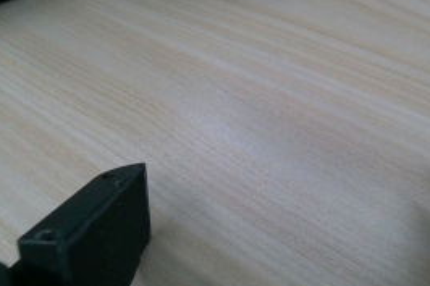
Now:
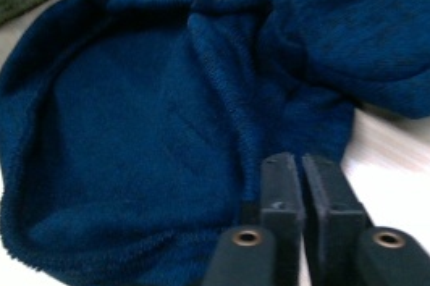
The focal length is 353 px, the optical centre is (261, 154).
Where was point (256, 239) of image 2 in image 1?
on the gripper
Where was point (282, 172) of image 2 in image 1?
moved
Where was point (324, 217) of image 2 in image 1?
on the gripper
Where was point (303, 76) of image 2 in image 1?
out of view
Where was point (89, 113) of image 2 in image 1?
out of view
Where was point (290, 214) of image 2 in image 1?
on the gripper
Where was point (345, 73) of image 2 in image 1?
out of view
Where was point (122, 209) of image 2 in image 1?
out of view
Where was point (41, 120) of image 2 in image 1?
out of view
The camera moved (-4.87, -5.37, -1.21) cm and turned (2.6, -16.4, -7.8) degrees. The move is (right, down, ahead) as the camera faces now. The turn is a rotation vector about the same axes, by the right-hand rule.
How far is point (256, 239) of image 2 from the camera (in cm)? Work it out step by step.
Match in image 1: it moves with the camera, so can't triangulate
Depth by eye ~ 6.8 cm
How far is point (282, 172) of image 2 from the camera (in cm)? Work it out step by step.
Match in image 1: it moved, so can't triangulate
Depth by eye ~ 9.0 cm
